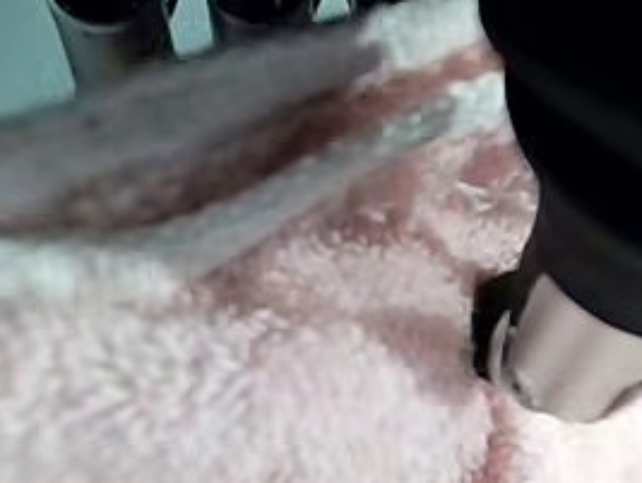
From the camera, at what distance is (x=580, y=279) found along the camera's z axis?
0.280 feet

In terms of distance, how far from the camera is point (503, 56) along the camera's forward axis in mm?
73

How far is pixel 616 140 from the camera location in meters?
0.06

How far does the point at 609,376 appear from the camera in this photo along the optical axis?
90 millimetres
